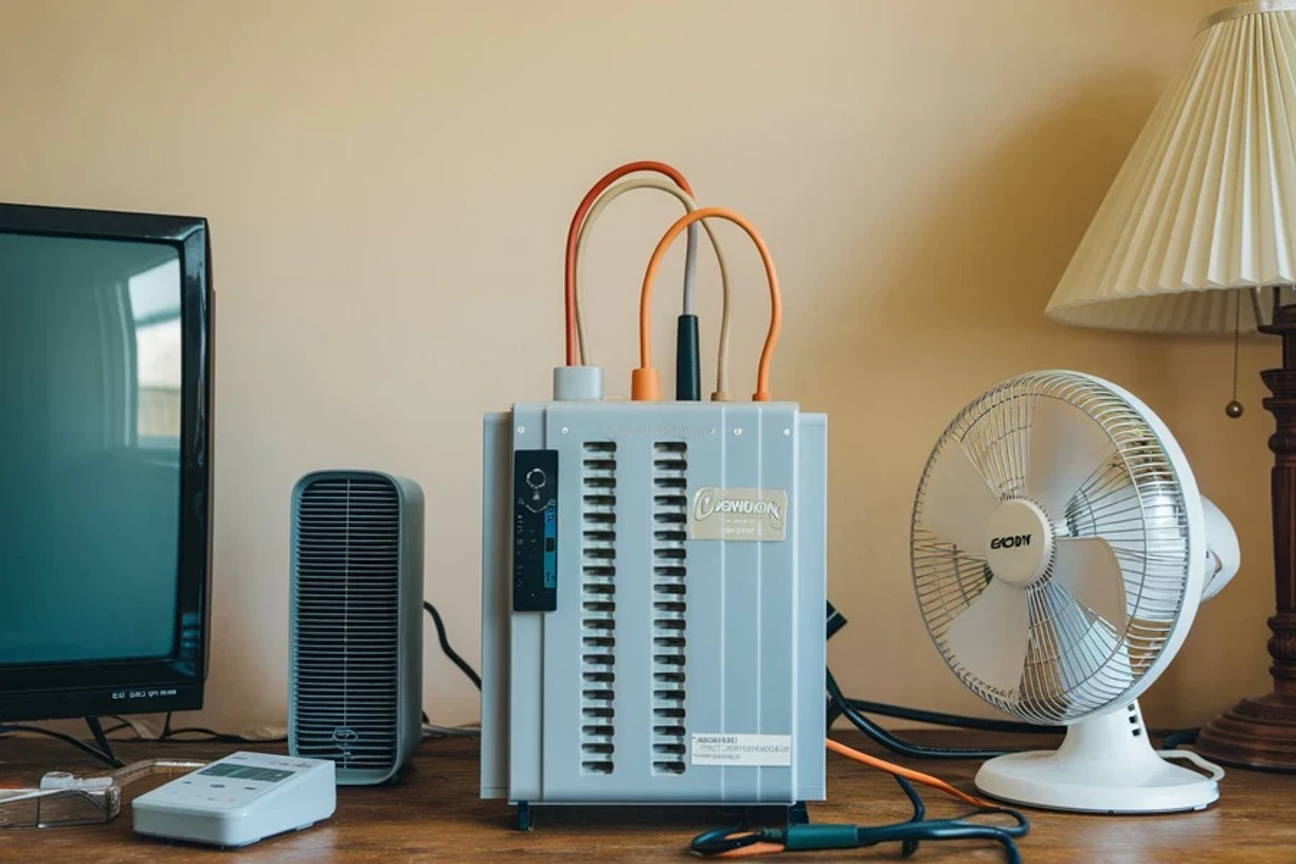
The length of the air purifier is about 0.8 feet.
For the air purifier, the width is 0.3 feet.
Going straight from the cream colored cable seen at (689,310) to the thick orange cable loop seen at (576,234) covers 0.3 feet.
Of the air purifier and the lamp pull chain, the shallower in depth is the air purifier.
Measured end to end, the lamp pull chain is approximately 0.4 feet.
